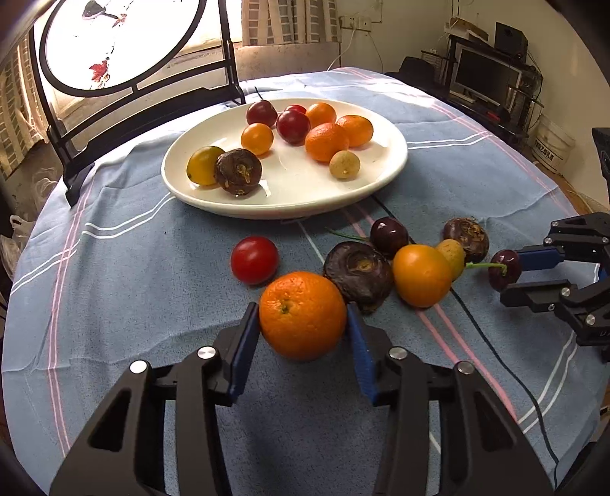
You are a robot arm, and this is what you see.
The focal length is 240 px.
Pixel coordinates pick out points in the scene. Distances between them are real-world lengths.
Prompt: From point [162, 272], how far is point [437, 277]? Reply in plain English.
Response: The distance is about 7.3 in.

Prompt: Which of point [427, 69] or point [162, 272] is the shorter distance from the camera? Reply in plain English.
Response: point [162, 272]

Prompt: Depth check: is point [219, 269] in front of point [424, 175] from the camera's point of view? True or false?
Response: True.

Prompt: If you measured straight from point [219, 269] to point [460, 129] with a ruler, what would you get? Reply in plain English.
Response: Roughly 17.4 in.

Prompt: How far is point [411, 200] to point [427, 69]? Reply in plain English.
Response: 48.2 in or so.

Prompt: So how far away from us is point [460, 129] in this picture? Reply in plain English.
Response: Approximately 12.1 in.

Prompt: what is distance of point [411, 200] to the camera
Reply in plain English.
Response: 7.6 in or so.

